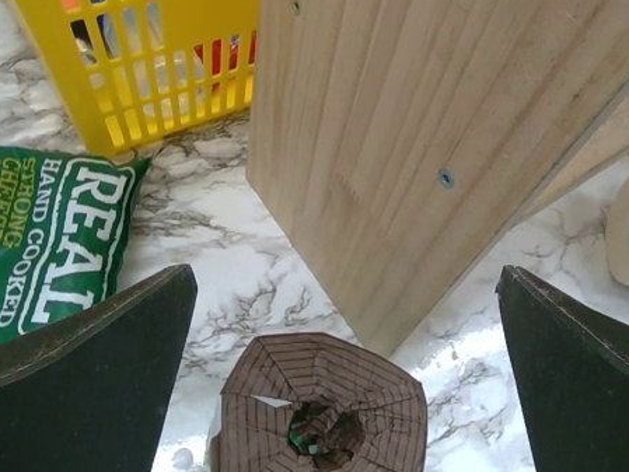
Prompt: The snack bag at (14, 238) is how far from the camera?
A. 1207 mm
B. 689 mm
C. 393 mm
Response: C. 393 mm

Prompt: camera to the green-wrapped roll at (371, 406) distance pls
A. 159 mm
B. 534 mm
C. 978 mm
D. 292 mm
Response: D. 292 mm

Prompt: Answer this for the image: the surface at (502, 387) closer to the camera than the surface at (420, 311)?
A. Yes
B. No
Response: B. No

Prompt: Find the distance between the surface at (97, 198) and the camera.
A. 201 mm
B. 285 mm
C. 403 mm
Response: C. 403 mm

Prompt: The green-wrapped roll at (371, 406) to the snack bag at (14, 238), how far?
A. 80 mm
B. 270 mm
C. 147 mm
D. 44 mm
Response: B. 270 mm

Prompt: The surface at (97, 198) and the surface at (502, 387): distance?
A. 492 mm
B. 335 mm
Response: B. 335 mm

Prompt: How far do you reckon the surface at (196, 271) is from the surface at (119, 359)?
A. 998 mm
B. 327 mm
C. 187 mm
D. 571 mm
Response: B. 327 mm

